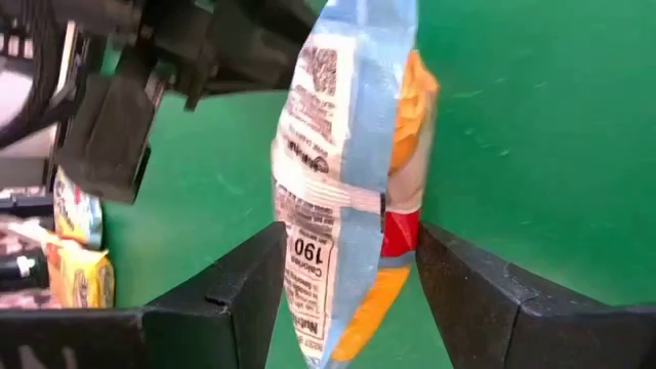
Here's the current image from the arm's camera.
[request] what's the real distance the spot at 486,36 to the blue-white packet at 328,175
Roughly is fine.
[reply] 0.10 metres
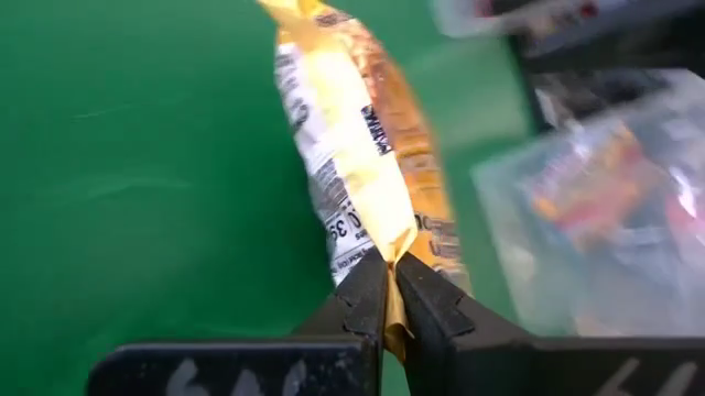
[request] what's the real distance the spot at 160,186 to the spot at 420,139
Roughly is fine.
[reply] 0.09 metres
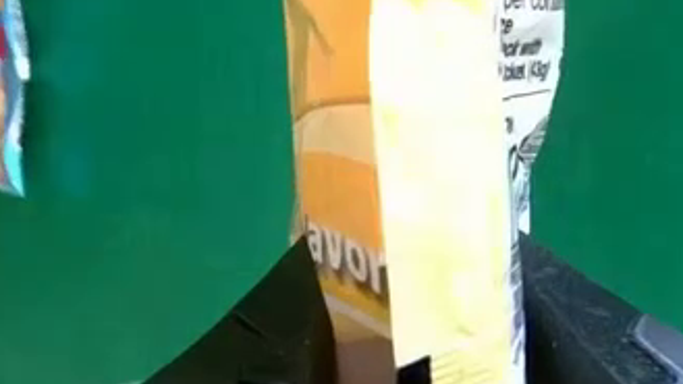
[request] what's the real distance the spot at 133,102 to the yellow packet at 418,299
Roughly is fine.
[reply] 0.26 metres
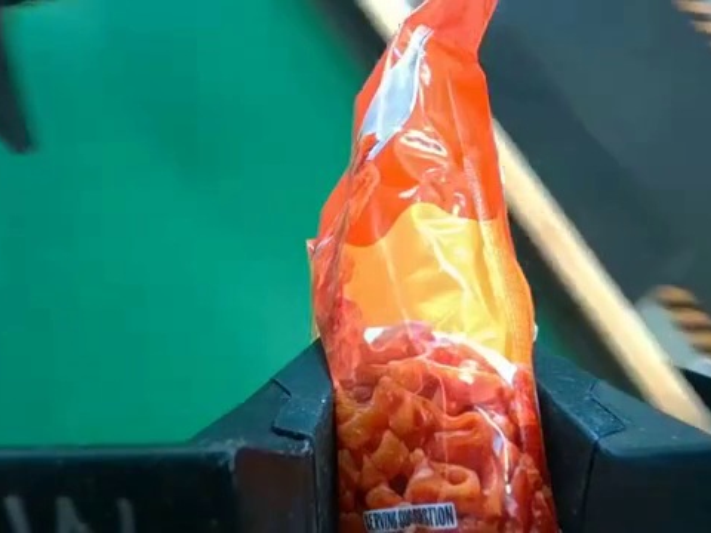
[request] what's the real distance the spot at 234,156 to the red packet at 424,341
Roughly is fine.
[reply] 0.28 metres
